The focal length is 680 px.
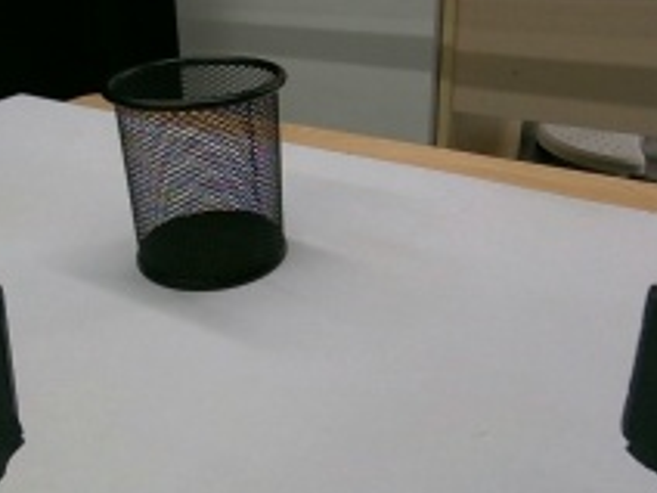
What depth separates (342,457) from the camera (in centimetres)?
23.4

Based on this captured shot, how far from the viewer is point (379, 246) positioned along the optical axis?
0.38 meters

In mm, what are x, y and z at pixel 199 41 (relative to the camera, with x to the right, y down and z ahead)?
(-351, -553, 1813)

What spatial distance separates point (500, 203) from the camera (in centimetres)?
42.0

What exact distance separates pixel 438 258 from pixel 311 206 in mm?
98

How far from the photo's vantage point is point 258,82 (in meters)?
0.35

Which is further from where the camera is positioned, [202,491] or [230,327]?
[230,327]

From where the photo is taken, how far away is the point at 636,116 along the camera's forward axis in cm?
138.2

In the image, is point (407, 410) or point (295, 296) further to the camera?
point (295, 296)

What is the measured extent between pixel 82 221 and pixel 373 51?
4.153 ft

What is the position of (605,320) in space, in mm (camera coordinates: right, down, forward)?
(120, 33, 307)

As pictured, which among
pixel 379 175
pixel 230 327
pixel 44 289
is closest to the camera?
pixel 230 327

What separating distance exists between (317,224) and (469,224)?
87 mm

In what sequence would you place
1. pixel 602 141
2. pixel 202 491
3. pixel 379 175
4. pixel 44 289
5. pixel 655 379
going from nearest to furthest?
pixel 655 379
pixel 202 491
pixel 44 289
pixel 379 175
pixel 602 141

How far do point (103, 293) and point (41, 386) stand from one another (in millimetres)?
74

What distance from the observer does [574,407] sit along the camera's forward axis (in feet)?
0.84

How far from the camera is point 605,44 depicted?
1.35m

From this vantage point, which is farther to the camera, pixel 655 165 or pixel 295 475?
pixel 655 165

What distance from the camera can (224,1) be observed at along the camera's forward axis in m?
1.73

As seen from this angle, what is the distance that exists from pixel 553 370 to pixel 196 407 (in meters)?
0.14

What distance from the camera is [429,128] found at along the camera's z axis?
158.6 centimetres

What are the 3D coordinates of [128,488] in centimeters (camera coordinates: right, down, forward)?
(-6.8, 8.2, 22.0)

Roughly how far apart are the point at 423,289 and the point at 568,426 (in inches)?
4.13
